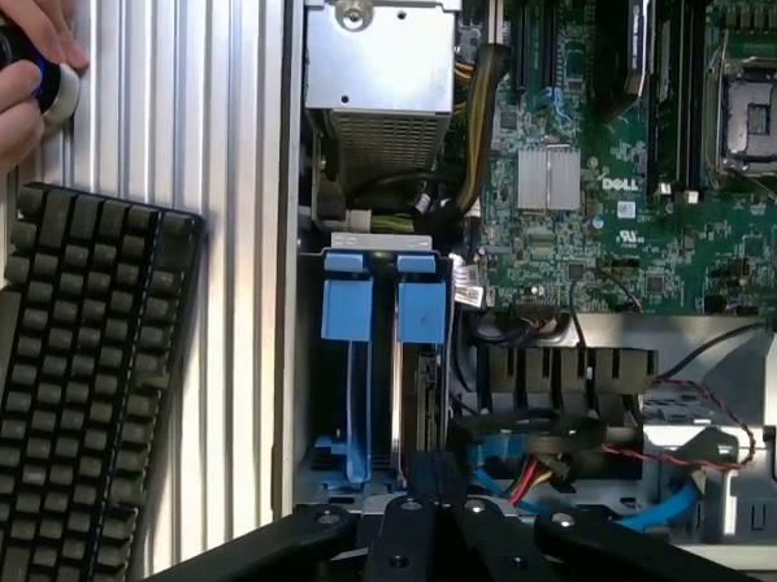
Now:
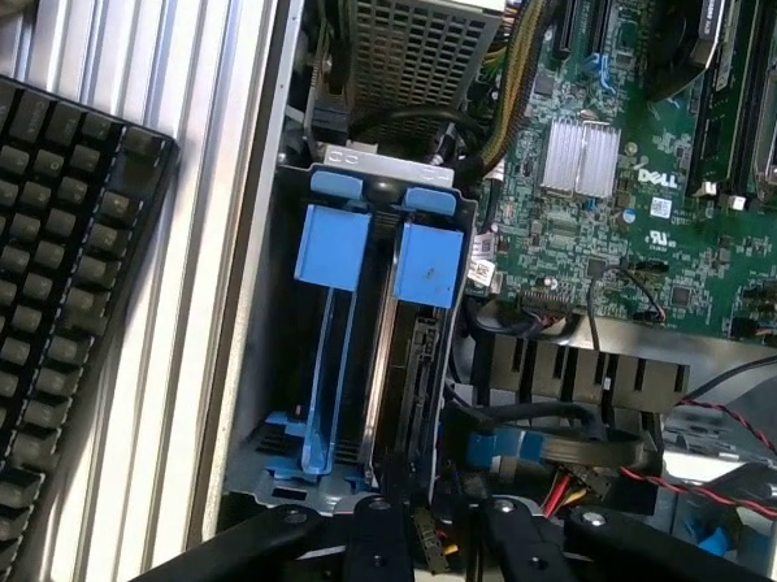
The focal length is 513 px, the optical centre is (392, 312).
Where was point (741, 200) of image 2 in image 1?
[694, 194]
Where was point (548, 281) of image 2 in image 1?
[535, 289]
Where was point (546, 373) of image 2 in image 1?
[536, 374]
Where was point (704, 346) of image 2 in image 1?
[682, 324]
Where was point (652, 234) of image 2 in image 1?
[622, 234]
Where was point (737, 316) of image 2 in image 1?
[708, 294]
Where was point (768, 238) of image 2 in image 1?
[727, 221]
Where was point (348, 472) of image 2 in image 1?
[385, 476]
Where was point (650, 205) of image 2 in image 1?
[616, 209]
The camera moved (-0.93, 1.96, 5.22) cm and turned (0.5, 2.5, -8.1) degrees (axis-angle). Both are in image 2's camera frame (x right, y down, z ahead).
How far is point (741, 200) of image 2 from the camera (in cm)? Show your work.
In image 1: (694, 194)
Lens distortion: small
With the camera's turn undone = (694, 194) rotated by (-0.5, -2.5, 8.1) degrees = (677, 243)
Parallax in x = 677 − 741 = -64 px
Pixels from centre = 677 − 392 = 285 px
Depth = (focal length × move right − pixels from centre × move ahead) / parallax = (513 × (-0.93) − 285 × 5.22) / (-64) = (-477.09 − 1487.7) / (-64) = -1964.79 / (-64) = 30.7 cm
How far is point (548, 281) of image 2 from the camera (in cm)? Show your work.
In image 1: (535, 289)
Lens distortion: small
With the camera's turn undone = (535, 289) rotated by (-0.5, -2.5, 8.1) degrees = (513, 312)
Parallax in x = 513 − 548 = -35 px
Pixels from centre = 513 − 392 = 121 px
Depth = (focal length × move right − pixels from centre × move ahead) / parallax = (513 × (-0.93) − 121 × 5.22) / (-35) = (-477.09 − 631.62) / (-35) = -1108.71 / (-35) = 31.7 cm
